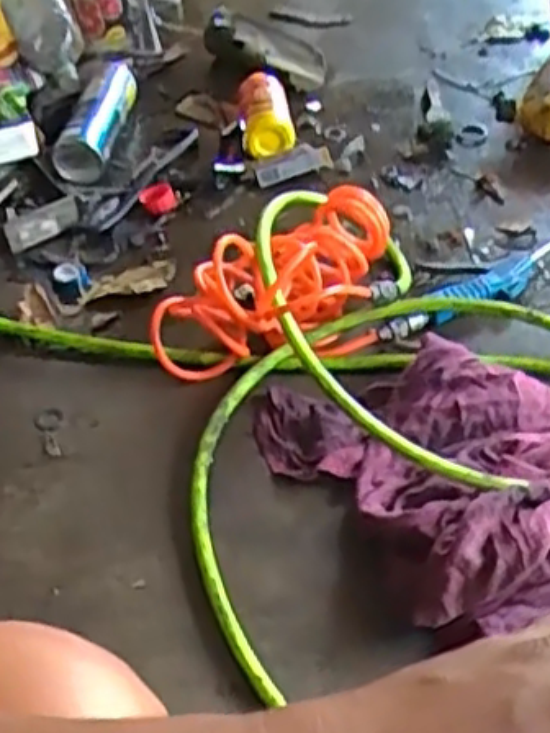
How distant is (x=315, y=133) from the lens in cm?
139.7

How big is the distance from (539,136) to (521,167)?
48mm

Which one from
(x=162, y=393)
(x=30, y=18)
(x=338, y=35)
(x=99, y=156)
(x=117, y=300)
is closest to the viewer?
(x=162, y=393)

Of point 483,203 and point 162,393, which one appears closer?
point 162,393

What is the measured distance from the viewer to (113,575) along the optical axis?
853 mm

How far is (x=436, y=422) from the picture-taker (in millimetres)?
884

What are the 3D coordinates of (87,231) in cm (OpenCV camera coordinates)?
(-23.1, -16.6, 119.6)

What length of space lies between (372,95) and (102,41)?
1.431ft

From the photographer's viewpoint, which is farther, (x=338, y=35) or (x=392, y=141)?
(x=338, y=35)

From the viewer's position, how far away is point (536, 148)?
4.256 ft

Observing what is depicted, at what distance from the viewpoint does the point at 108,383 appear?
39.63 inches

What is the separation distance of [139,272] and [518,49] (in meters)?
0.79

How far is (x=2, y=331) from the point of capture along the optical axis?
1059mm

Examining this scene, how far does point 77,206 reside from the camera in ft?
4.08

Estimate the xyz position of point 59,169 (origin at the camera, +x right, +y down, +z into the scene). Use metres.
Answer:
(-0.279, -0.255, 1.262)

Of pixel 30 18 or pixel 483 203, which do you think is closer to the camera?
pixel 483 203

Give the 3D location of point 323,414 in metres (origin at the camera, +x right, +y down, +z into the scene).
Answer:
(0.047, 0.047, 0.916)

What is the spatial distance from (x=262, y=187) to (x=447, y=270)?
321 millimetres

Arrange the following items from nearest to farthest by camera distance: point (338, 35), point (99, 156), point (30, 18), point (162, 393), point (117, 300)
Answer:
1. point (162, 393)
2. point (117, 300)
3. point (99, 156)
4. point (30, 18)
5. point (338, 35)

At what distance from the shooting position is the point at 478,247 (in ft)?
3.71

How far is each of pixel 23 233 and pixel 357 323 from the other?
44.2 cm

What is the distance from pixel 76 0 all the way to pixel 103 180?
302 millimetres

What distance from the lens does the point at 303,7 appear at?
1.68 metres
